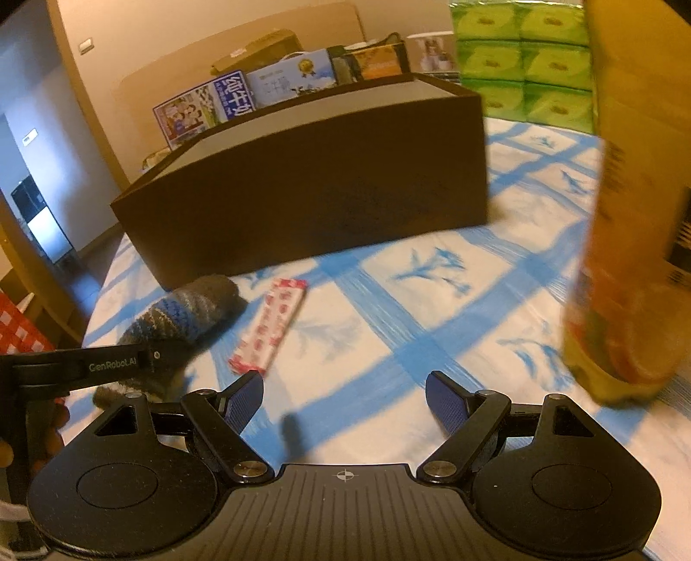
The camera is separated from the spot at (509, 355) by 0.168 m.
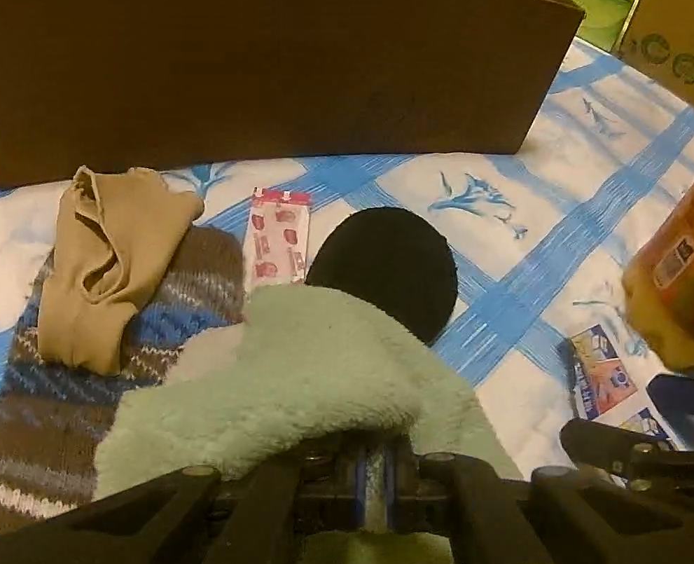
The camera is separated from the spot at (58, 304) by 0.165 m.
